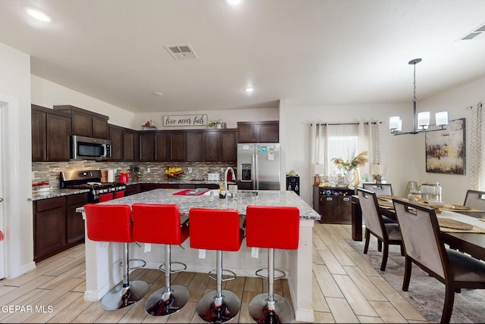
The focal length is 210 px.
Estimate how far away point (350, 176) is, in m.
4.535
